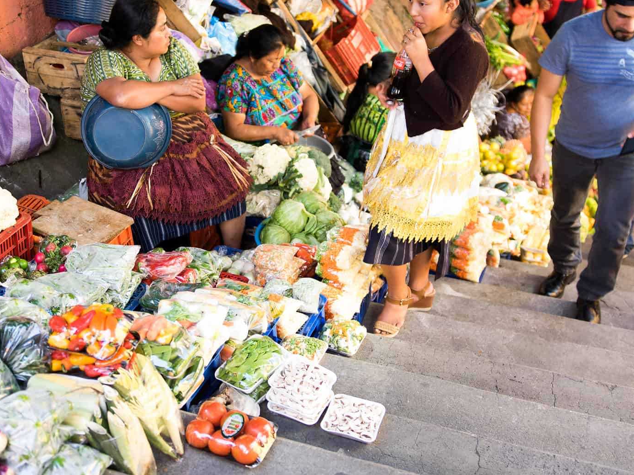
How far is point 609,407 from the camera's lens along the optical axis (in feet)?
10.5

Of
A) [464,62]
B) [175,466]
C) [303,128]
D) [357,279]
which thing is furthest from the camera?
[303,128]

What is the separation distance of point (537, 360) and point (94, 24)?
3.45m

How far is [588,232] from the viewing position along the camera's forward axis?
6.34 m

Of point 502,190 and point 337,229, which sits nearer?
point 337,229

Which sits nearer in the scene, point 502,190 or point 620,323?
point 620,323

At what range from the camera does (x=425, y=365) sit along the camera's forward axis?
3.48 m

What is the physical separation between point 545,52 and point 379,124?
1.63 metres

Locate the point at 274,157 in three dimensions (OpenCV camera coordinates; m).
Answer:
(-0.27, -0.50, 4.75)

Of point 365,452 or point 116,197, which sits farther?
point 116,197

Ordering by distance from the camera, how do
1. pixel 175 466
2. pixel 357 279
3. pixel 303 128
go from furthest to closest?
pixel 303 128
pixel 357 279
pixel 175 466

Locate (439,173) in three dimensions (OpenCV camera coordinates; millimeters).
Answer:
(549, -289, 3421)

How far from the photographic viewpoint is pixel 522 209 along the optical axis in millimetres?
5553

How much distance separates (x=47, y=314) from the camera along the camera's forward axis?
2.78m

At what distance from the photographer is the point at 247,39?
4732 millimetres

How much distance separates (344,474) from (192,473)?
467mm

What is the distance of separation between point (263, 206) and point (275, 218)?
24 centimetres

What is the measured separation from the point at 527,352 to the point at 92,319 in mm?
2134

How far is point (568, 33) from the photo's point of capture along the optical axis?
3904 millimetres

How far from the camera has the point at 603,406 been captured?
3.21 m

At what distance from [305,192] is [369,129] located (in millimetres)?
998

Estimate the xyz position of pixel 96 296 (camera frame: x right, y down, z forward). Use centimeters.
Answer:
(-91, 24, 312)

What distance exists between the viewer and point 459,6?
10.3ft
